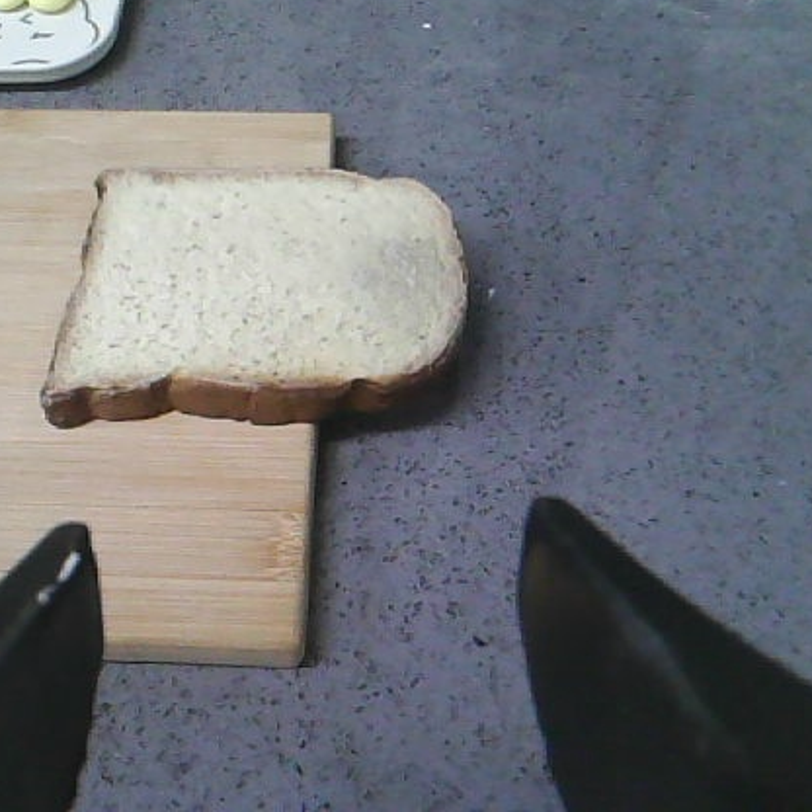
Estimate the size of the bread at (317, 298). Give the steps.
Real size ≈ 13.5 cm
Edge pixels: (71, 298), (465, 298)
Size in the image = 465 − 71 = 394 px
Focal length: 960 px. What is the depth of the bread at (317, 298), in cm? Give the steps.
Depth = focal length × real size ÷ size in the image = 960 × 13.5 ÷ 394 = 32.9 cm
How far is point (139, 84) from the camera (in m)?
0.469
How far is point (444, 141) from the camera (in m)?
0.431
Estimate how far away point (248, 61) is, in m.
0.479
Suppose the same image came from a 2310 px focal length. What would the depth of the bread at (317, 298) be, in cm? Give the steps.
Depth = focal length × real size ÷ size in the image = 2310 × 13.5 ÷ 394 = 79.1 cm
